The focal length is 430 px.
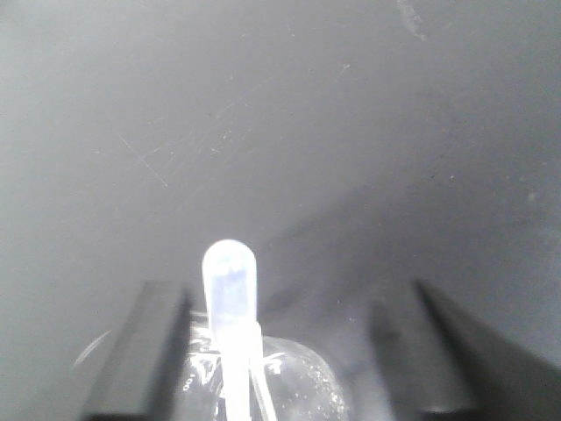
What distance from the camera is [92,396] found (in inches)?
2.85

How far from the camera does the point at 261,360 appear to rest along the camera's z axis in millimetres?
220

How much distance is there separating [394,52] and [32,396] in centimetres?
29.6

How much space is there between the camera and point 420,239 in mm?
228

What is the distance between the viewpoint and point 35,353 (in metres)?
0.256

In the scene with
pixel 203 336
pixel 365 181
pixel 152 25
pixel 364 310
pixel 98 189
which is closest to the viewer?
pixel 203 336

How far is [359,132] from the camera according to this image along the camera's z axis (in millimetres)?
257

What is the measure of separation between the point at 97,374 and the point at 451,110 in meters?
0.231

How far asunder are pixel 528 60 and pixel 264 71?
15.3 centimetres

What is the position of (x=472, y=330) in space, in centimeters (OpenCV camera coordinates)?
(3.8, 2.6, 8.5)

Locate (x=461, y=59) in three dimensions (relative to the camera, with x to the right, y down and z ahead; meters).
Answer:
(0.107, -0.081, 0.256)

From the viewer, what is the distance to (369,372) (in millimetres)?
210

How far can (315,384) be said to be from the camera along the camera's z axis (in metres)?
0.212

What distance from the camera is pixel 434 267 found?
0.723ft

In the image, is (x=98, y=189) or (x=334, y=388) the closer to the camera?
(x=334, y=388)

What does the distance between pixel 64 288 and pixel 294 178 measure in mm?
155

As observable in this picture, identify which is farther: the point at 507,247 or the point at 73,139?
the point at 73,139
